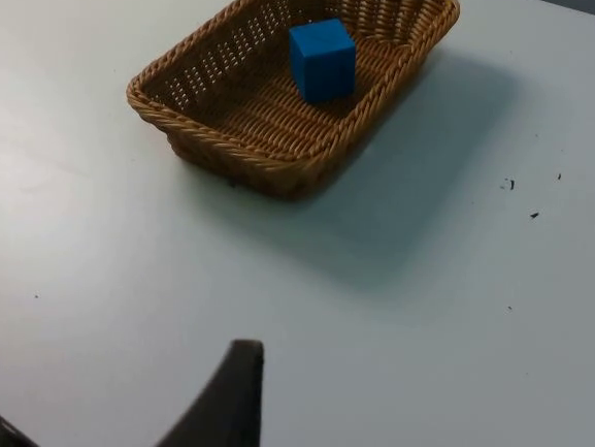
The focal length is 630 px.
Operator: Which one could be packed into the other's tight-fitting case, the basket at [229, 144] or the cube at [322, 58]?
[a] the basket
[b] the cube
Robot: [b] the cube
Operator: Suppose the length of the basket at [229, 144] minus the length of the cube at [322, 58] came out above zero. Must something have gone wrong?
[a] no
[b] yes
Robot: [a] no
